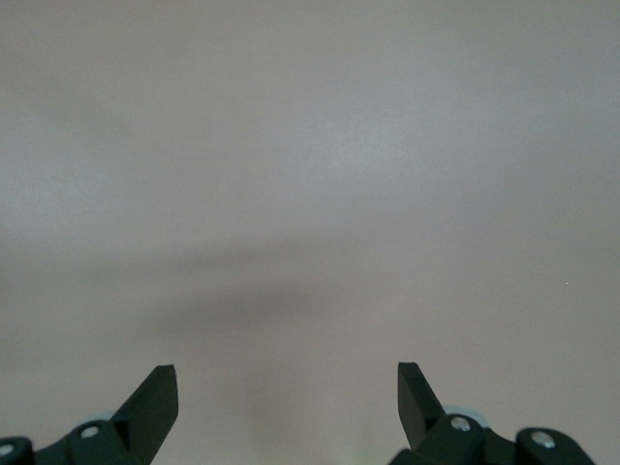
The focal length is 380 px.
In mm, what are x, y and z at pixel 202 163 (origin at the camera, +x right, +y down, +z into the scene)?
(-182, -118, 623)

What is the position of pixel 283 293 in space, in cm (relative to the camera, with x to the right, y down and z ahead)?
(-5.0, 10.2, 65.0)

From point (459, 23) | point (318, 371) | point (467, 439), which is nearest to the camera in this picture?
point (467, 439)

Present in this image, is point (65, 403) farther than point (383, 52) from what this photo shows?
Yes

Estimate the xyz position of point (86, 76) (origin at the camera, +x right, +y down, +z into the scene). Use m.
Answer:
(-0.369, -0.258, 0.607)

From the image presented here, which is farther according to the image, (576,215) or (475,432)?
(576,215)

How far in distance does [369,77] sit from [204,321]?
0.496 meters

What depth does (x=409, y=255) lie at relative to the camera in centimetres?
63.6

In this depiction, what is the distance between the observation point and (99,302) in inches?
25.99

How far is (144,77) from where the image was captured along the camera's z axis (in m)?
0.605

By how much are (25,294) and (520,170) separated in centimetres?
88.0

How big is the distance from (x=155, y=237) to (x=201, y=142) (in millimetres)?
181

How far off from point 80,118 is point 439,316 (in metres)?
0.691

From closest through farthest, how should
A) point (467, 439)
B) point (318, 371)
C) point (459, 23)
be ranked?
point (467, 439)
point (459, 23)
point (318, 371)

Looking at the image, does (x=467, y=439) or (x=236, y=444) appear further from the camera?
(x=236, y=444)

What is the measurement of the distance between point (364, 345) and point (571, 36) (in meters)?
0.598

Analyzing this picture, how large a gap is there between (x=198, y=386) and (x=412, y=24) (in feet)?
2.341

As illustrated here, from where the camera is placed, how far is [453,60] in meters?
0.589

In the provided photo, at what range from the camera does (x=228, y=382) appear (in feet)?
2.222

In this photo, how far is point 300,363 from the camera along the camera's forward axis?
668mm

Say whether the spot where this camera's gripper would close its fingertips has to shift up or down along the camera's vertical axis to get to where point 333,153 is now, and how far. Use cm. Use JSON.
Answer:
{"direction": "up", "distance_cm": 19.2}

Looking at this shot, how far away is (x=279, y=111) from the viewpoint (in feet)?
2.005

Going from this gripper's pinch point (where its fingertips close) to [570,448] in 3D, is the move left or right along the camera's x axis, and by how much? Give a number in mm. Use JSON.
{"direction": "right", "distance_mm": 75}

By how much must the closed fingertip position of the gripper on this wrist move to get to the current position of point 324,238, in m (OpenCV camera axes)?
(0.030, -0.052, 0.472)

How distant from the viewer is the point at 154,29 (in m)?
0.595

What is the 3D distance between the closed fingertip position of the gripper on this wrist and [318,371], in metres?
0.538

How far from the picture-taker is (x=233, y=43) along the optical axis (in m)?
0.595
